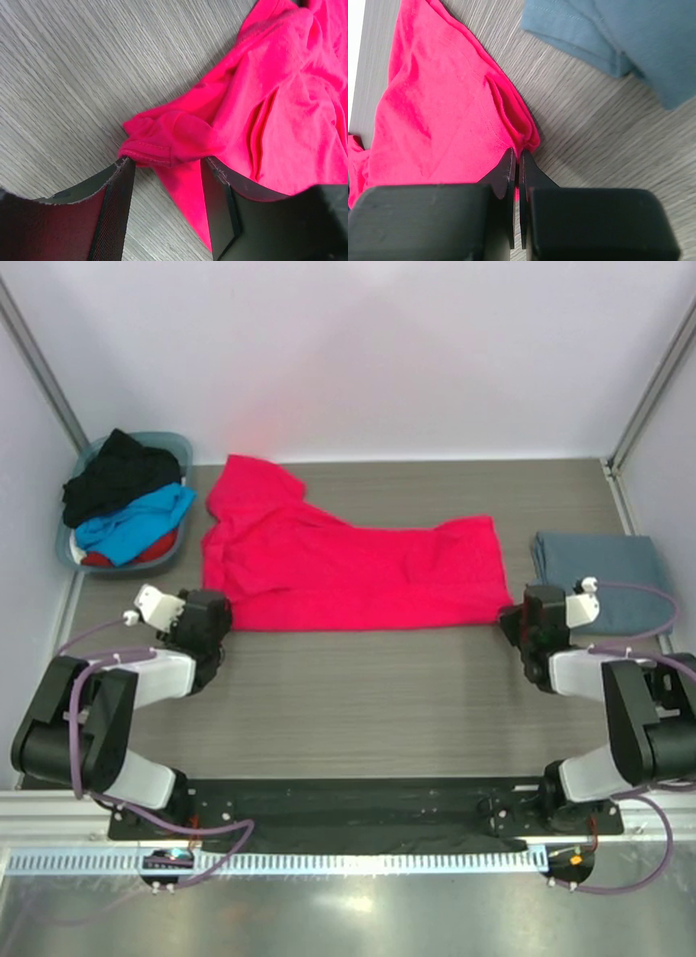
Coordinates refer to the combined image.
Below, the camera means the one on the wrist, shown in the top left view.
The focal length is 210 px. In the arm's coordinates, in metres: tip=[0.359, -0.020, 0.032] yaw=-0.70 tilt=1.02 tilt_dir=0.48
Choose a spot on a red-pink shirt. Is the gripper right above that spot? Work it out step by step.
Red-pink shirt: pixel (282, 98)
Spot straight below the gripper: (169, 157)
Gap right in the picture ~ 0.129 m
Gap up in the picture ~ 0.053 m
Picture right, in the arm's axes = (cos(yaw), sin(yaw)) = (cos(-0.70), sin(-0.70)) = (0.765, -0.644)
Picture up, in the arm's axes = (-sin(yaw), cos(yaw)) = (0.644, 0.765)
Move = gap right * picture right + gap up * picture up = 0.129 * (0.765, -0.644) + 0.053 * (0.644, 0.765) = (0.133, -0.043) m
Goal = tip + move = (0.359, -0.020) + (0.133, -0.043) = (0.492, -0.063) m
Distance to move = sqrt(0.133**2 + (-0.043)**2) = 0.140 m
Lined up (within 0.02 m)? 0.140 >= 0.02, so no
